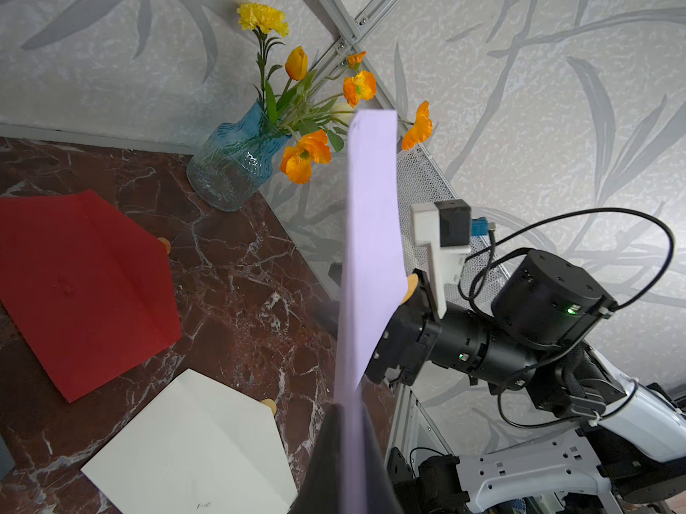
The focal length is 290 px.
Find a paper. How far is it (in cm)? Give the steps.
Position in the image: (195, 455)
Edges: (109, 441), (281, 441)
Apparent size = 281 - 109 = 172 px
Physical size ~ 20.9 cm
Distance = focal length * physical size / apparent size = 290 * 20.9 / 172 = 35.2 cm
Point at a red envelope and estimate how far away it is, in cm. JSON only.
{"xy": [78, 273], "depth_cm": 33.3}
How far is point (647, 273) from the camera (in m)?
0.605
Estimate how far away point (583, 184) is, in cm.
60.6
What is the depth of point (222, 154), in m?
0.534
